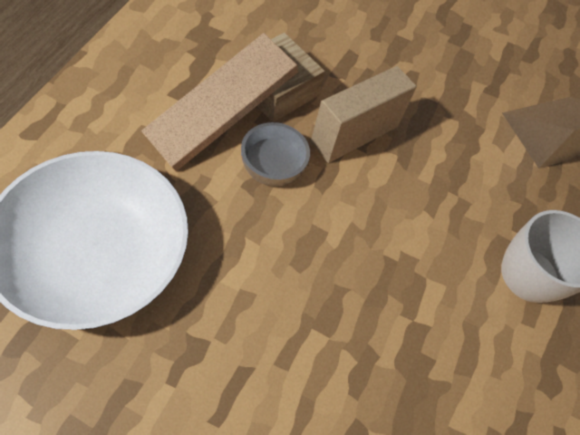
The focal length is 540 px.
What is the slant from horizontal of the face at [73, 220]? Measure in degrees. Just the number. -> 0
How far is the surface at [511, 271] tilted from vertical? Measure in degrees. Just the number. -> 9
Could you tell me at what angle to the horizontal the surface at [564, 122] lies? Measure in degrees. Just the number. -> 41
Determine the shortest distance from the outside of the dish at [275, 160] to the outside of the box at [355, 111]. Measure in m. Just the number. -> 0.01
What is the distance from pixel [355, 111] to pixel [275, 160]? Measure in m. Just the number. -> 0.08
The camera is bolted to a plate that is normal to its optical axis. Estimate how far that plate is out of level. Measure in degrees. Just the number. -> 30
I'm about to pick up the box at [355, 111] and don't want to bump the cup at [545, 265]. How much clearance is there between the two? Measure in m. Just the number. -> 0.13
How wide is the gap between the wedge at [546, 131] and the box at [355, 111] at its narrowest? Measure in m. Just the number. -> 0.11
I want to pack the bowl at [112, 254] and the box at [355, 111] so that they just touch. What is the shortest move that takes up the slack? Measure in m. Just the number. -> 0.13
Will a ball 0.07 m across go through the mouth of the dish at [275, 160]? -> Nope
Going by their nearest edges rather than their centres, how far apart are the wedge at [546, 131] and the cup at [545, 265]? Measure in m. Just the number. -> 0.08
